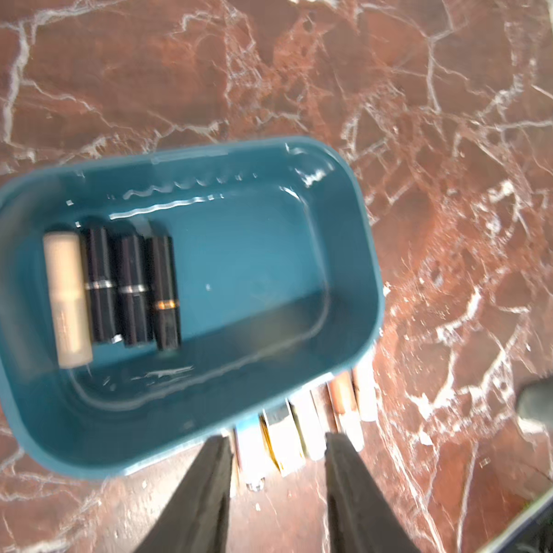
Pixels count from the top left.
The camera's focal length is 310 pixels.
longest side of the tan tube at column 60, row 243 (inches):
3.3
